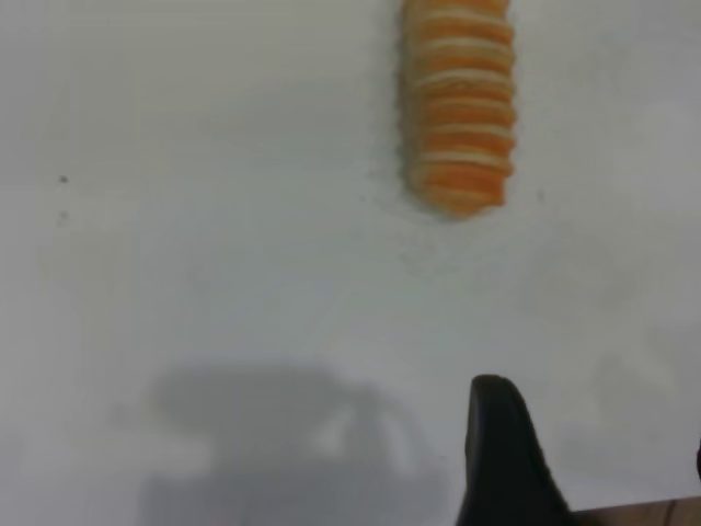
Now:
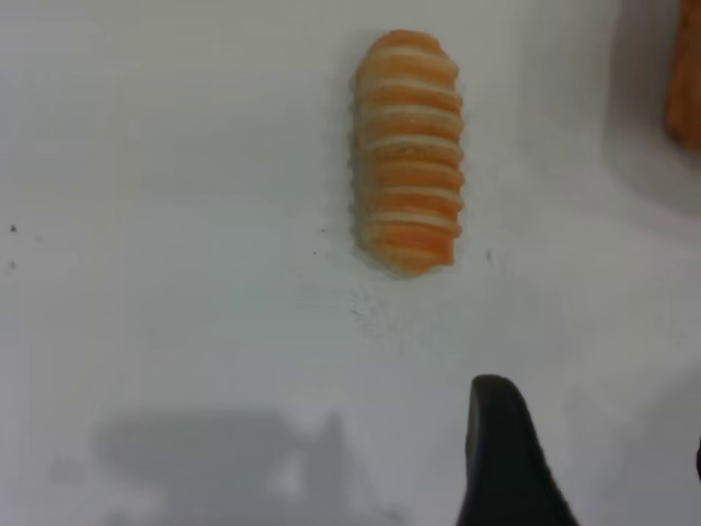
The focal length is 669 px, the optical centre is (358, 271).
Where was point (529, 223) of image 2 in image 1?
[586, 160]
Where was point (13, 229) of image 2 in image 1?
[63, 180]
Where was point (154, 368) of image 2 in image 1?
[207, 314]
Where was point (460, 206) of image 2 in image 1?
[512, 143]
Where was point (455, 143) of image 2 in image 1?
[506, 76]
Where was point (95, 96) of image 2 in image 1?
[138, 42]
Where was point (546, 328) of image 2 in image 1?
[603, 269]
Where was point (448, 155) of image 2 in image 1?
[500, 89]
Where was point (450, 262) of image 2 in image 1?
[501, 202]
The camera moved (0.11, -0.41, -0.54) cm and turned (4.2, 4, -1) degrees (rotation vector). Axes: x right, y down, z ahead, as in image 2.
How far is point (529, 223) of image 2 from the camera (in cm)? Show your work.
In image 1: (586, 160)
Lens distortion: small
Without the rotation = (586, 160) rotated by (-4.2, -4, 1) degrees = (535, 215)
Parallax in y = 215 − 223 = -8 px, too small to triangulate
Depth ≈ 42.7 cm
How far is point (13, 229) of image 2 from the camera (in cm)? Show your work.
In image 1: (63, 180)
Lens distortion: small
Without the rotation = (63, 180) rotated by (-4.2, -4, 1) degrees = (9, 222)
Parallax in y = 222 − 229 = -7 px, too small to triangulate
Depth ≈ 36.6 cm
